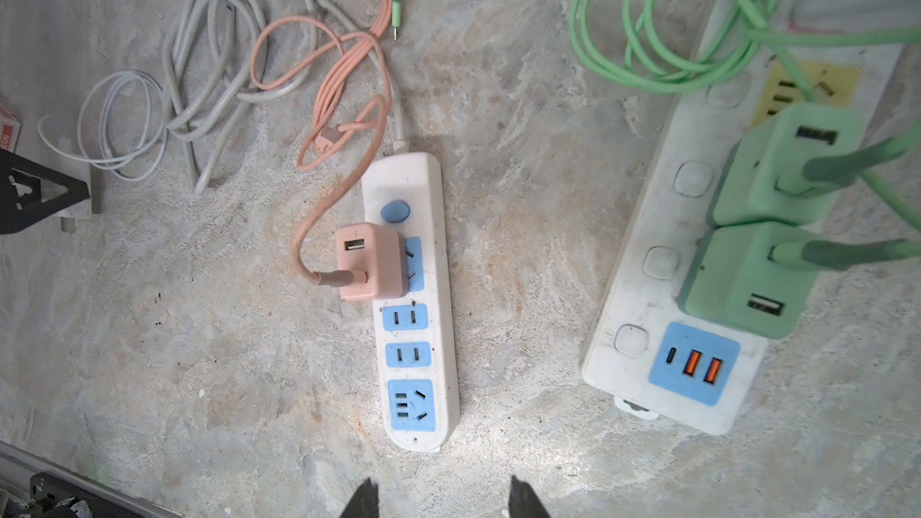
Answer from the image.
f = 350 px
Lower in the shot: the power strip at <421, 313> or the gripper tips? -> The gripper tips.
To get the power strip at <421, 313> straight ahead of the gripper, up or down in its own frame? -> Down.
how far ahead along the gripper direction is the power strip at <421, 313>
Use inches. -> ~5.9 inches.
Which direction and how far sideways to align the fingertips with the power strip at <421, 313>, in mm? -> Left 18 millimeters.
